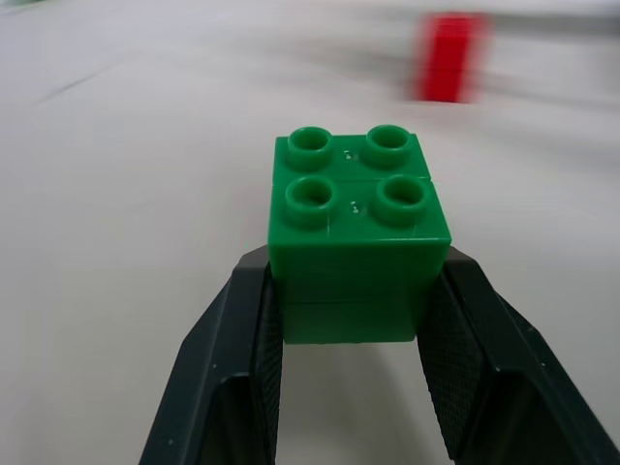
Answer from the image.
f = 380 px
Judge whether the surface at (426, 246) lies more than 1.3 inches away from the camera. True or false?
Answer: true
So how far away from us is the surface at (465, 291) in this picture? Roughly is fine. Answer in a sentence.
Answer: The distance from the camera to the surface at (465, 291) is 3 inches.
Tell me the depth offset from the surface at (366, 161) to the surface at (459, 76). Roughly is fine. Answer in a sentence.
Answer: From the viewpoint, the surface at (459, 76) is farther than the surface at (366, 161) by approximately 5 inches.
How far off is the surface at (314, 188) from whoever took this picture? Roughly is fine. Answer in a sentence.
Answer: The z-distance from the camera to the surface at (314, 188) is 3 inches.
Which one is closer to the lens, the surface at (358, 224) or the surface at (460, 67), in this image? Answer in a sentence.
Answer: The nearer to the camera, of the surface at (358, 224) and the surface at (460, 67), is the surface at (358, 224).
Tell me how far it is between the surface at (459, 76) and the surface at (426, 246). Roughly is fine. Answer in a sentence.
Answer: The 3D distance between the surface at (459, 76) and the surface at (426, 246) comes to 7 inches.
